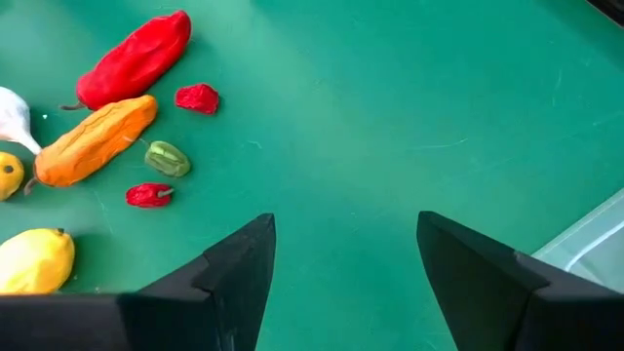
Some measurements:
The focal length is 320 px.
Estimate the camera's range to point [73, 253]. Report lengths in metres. About 0.277m from the camera.
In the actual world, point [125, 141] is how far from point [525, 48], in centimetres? 34.7cm or so.
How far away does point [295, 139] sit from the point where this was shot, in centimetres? Close to 26.7cm.
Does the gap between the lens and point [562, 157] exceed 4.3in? yes
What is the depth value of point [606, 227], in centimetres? Its depth is about 20.9cm.
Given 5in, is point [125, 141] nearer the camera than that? no
